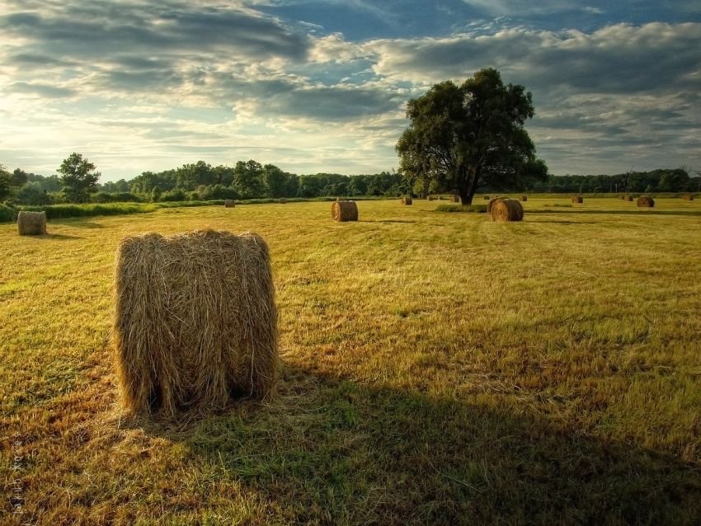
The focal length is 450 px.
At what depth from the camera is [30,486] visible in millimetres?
3686

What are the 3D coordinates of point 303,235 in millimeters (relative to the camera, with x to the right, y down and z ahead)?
(-2182, -1271, 20906)

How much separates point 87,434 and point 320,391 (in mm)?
2417

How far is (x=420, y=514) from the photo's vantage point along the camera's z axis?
11.1 feet

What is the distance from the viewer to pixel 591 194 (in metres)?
77.2

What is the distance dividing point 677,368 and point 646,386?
959mm

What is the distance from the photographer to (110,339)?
714 cm

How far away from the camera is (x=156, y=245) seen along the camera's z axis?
5.11 m

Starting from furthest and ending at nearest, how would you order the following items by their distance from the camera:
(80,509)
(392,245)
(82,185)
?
(82,185)
(392,245)
(80,509)

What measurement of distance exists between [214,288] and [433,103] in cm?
3440

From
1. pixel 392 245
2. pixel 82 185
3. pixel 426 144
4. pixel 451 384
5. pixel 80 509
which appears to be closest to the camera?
pixel 80 509

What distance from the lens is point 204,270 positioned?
16.5 feet

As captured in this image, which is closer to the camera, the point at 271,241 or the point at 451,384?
the point at 451,384

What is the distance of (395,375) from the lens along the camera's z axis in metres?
5.66

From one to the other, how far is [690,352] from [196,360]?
21.5ft

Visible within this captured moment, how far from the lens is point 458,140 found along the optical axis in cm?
3559

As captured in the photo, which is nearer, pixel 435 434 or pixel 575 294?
pixel 435 434

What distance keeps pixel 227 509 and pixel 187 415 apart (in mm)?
1714

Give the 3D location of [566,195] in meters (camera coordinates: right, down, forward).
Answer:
(37.14, -11.58, 78.25)

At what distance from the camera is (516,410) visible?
15.8 feet

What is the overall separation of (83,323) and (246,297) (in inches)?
175

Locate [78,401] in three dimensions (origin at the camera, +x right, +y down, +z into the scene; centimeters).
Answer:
(-309, 158, 516)

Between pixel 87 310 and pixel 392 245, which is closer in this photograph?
pixel 87 310
